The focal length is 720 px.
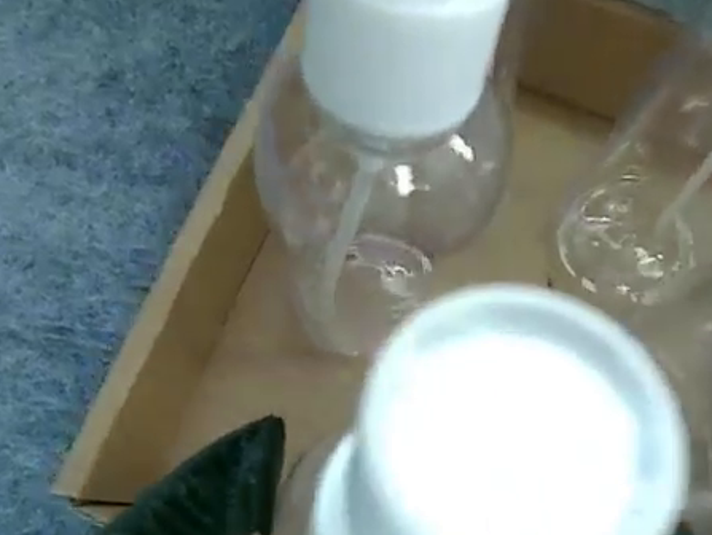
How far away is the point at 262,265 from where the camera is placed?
0.640ft

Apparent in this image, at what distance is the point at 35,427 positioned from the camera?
18.4 cm

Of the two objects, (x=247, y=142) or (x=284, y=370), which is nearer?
(x=247, y=142)

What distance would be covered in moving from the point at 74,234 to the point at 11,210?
0.019m

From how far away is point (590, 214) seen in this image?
0.658 ft

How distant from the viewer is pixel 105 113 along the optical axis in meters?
0.210

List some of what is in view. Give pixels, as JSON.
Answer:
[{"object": "capped bottle", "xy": [499, 449]}]

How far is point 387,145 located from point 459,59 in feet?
0.054

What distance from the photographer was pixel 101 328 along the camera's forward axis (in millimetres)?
191

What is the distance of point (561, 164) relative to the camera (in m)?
0.206

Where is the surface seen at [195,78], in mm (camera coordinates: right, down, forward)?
(-47, -55, 214)

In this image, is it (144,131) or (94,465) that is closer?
(94,465)

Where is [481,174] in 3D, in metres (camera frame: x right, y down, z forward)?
(0.019, -0.014, 0.110)

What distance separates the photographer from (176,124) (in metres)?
0.210

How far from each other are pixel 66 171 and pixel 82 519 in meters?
0.095

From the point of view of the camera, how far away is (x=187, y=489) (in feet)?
0.320

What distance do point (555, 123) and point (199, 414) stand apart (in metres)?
0.128

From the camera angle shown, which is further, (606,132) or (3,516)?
(606,132)
